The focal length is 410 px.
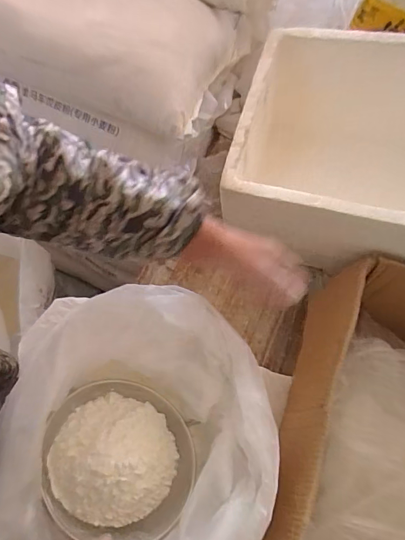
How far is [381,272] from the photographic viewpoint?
2.357ft

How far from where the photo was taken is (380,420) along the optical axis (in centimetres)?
64.2

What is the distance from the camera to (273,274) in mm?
533

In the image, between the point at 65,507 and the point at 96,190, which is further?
the point at 65,507

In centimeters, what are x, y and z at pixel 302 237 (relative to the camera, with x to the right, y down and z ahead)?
(16.0, -5.5, 74.8)

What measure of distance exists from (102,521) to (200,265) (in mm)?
505

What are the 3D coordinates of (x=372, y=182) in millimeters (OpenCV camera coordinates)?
(343, -184, 943)

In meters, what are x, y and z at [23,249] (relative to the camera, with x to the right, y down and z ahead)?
(-0.412, -0.046, 0.872)

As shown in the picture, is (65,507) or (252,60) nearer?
(65,507)

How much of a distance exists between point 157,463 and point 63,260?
3.097 ft

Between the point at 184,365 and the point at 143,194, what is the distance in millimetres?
259

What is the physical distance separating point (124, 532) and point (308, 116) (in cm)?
79.0

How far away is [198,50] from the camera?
72.7 centimetres

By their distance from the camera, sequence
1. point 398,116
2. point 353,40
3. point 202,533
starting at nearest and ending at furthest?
point 202,533 → point 353,40 → point 398,116

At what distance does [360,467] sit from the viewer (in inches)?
24.60

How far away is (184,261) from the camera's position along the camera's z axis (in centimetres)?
87.2

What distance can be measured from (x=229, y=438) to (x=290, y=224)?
0.353 metres

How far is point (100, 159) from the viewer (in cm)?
44.6

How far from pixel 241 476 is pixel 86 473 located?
198 millimetres

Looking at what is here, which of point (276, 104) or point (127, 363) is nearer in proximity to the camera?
point (127, 363)

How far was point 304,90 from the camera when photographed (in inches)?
31.92

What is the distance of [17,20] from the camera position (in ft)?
2.211

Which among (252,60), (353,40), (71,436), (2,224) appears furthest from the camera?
(252,60)
